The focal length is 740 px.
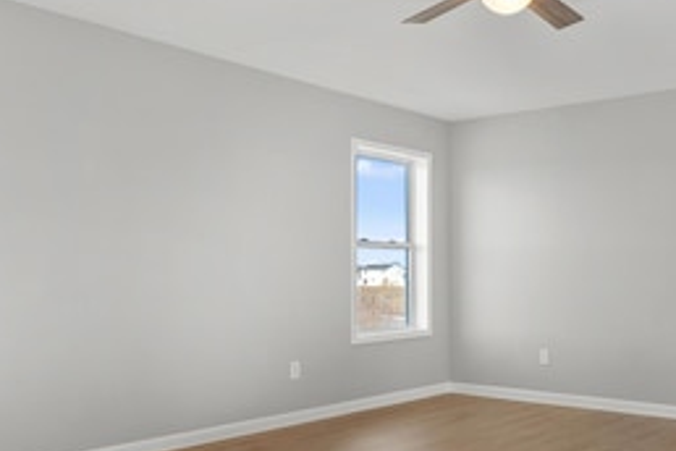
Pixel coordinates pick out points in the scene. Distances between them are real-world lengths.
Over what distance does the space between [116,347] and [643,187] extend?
4037 mm

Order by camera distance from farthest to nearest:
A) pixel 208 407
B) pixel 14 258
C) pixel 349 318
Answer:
1. pixel 349 318
2. pixel 208 407
3. pixel 14 258

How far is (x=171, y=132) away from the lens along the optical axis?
16.4 ft

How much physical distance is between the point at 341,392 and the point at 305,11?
2.98 metres

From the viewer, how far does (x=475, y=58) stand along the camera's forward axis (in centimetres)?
500

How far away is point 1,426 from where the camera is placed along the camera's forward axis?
4.15m

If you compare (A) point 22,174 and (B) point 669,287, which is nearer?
(A) point 22,174

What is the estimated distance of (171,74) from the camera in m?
5.02

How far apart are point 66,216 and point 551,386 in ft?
13.2

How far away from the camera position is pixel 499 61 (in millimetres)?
5038

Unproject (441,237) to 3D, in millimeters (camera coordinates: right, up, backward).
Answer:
(1007, -123, -6940)

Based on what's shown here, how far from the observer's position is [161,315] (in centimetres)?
485

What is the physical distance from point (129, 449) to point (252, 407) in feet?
3.07

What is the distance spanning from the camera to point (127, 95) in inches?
189

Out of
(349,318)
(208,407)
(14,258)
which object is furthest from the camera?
(349,318)

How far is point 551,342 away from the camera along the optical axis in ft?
20.4

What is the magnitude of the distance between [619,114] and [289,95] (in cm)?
265

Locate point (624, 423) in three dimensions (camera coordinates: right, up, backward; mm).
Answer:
(2158, -1484, -5258)

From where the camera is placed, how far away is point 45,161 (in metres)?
4.41

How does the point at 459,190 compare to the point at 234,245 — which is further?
the point at 459,190

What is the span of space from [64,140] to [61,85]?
12.2 inches

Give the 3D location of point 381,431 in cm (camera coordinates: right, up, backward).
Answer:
(33, -146, -520)

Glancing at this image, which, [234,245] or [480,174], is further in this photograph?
[480,174]
